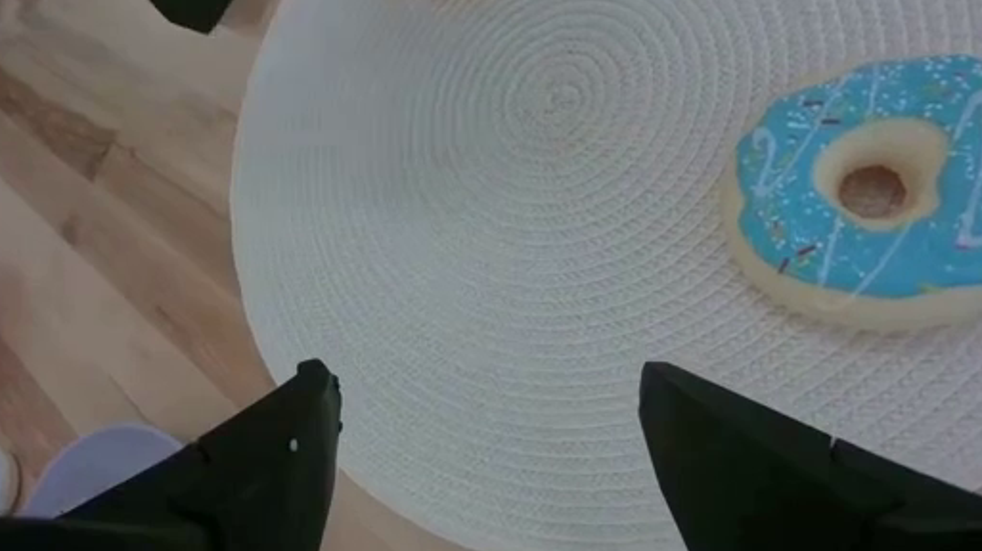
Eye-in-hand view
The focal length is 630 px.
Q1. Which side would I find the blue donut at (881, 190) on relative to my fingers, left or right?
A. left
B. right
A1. B

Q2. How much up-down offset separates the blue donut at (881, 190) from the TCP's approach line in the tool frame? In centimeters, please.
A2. Up by 1.3 centimeters

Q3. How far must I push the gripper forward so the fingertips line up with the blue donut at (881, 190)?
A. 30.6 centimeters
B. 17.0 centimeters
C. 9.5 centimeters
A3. C

